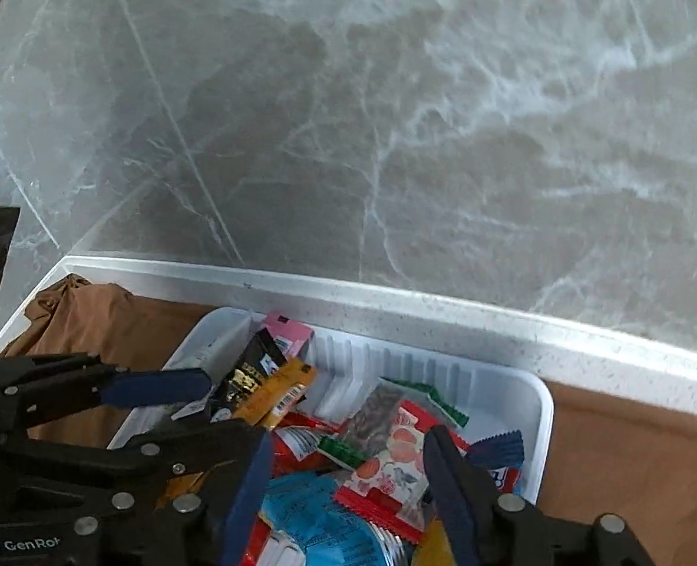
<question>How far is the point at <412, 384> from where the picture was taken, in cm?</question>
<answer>22.4 cm.</answer>
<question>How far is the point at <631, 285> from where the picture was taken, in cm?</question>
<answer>14.2 cm.</answer>
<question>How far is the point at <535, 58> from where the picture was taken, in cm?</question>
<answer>10.3 cm.</answer>
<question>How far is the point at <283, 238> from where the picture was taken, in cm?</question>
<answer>23.7 cm.</answer>
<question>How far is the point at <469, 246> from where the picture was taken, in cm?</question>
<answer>17.9 cm.</answer>
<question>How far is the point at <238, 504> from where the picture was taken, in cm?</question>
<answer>7.1 cm.</answer>
